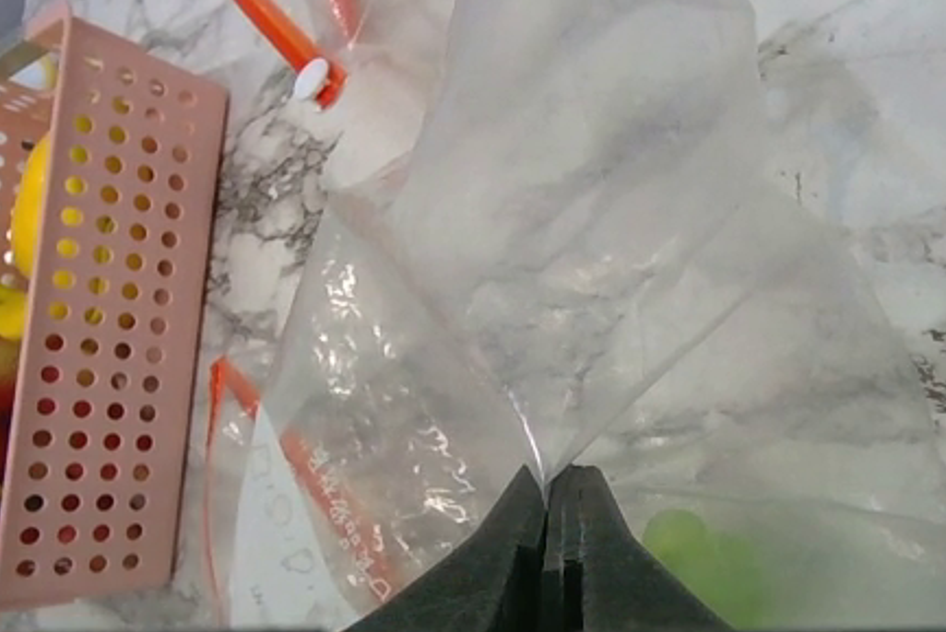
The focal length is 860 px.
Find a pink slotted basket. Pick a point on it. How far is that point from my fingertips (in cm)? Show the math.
Where the fingertips would meet: at (556, 477), depth ≈ 14.9 cm
Pink slotted basket: at (99, 431), depth ≈ 41.0 cm
Ahead = object depth - fingertip depth = 41.0 - 14.9 = 26.1 cm
Right of the fingertips ≈ -23.2 cm
Down from the fingertips ≈ 1.1 cm
Total distance = sqrt(ahead^2 + right^2 + down^2) = sqrt(26.1^2 + (-23.2)^2 + 1.1^2) = 34.9 cm
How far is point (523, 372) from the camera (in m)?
0.274
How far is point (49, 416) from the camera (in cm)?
39.2
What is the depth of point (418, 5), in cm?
36.2
